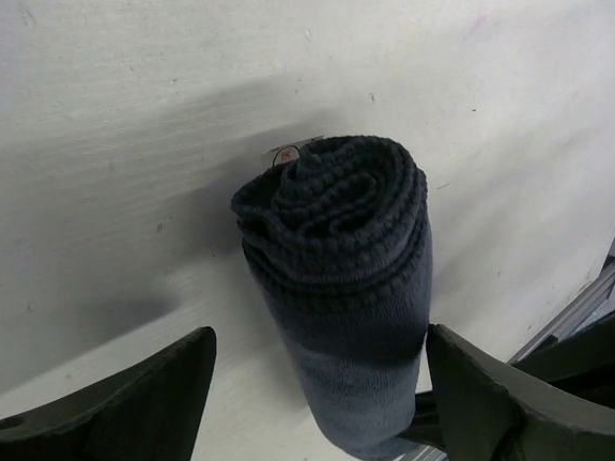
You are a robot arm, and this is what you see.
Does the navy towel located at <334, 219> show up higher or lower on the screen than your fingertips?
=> The navy towel located at <334, 219> is higher in the image.
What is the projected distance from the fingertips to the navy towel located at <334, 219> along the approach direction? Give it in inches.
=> I'd say 0.2 inches.
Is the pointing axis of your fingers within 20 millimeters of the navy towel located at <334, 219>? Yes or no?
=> No.
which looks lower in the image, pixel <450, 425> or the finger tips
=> Pixel <450, 425> is lower in the image.
